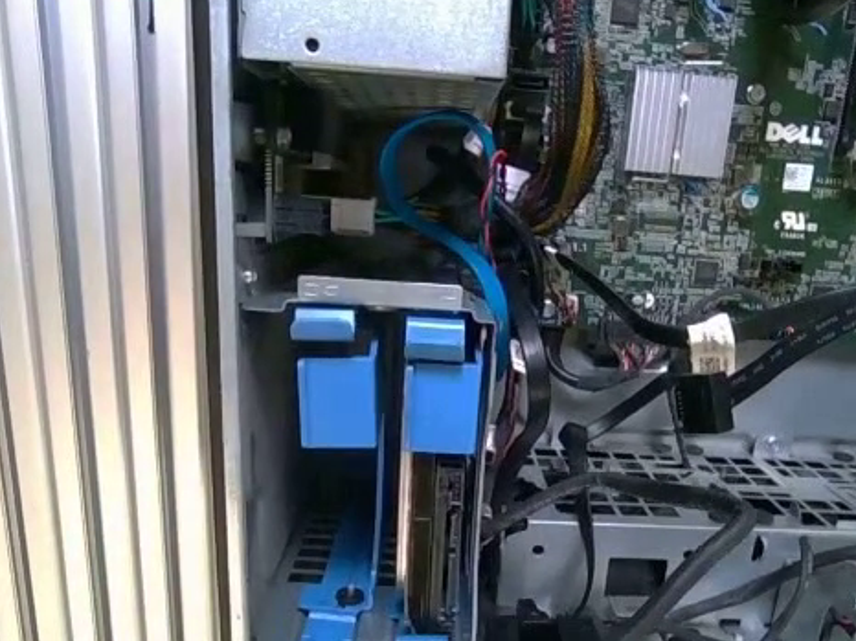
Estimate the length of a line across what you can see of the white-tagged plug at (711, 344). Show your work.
True span: about 1.4 cm
Edges: (687, 344), (735, 344)
Apparent span = 735 - 687 = 48 px
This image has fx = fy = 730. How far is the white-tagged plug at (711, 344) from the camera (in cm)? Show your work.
Distance from the camera = focal length * true span / apparent span = 730 * 1.4 / 48 = 21.3 cm
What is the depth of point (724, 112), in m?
0.305
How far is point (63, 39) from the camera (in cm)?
30.9
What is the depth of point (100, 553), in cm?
38.2
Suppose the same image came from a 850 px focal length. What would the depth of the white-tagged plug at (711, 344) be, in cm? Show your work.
Distance from the camera = focal length * true span / apparent span = 850 * 1.4 / 48 = 24.8 cm
